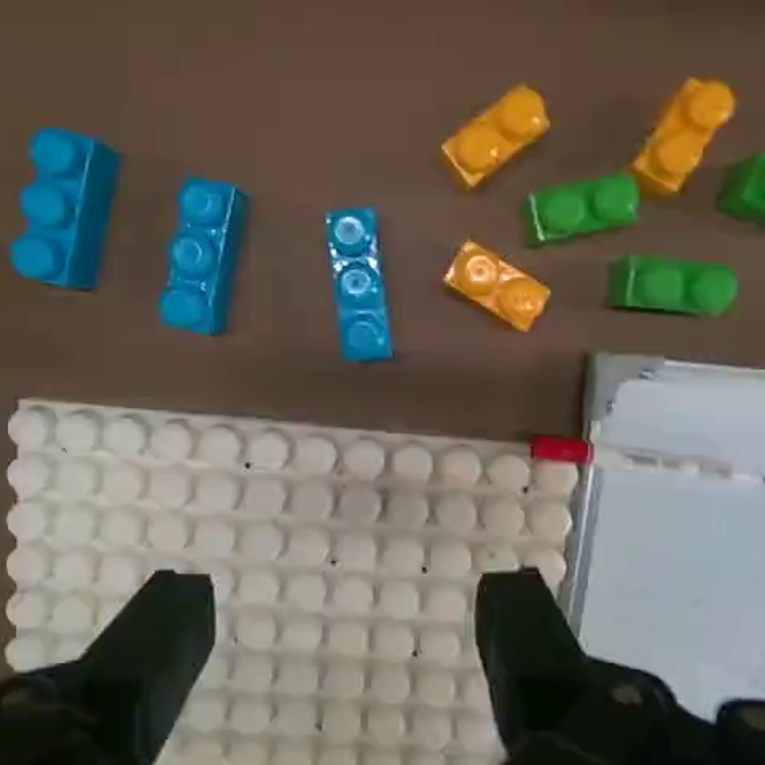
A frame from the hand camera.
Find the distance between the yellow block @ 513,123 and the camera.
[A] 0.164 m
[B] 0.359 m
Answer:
[B]
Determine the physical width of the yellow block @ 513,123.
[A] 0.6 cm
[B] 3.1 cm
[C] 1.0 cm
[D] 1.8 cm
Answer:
[B]
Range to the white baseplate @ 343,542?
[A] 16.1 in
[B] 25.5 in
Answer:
[A]
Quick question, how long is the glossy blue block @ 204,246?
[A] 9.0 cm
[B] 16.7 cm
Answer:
[A]
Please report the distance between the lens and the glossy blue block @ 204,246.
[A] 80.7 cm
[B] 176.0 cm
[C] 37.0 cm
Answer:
[C]
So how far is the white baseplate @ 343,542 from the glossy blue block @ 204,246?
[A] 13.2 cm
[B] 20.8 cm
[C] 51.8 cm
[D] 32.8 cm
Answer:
[B]
